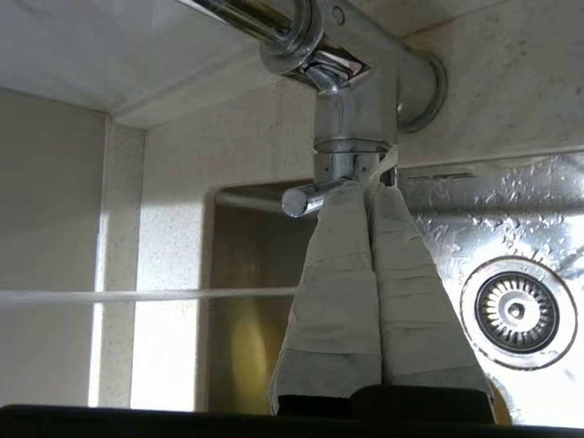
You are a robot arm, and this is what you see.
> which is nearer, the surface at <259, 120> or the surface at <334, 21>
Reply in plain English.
The surface at <334, 21> is closer.
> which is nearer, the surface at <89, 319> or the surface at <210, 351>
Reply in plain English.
The surface at <210, 351> is closer.
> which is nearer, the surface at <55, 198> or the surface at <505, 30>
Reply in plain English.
The surface at <505, 30> is closer.
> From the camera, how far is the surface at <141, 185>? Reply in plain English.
It's about 49.1 cm away.
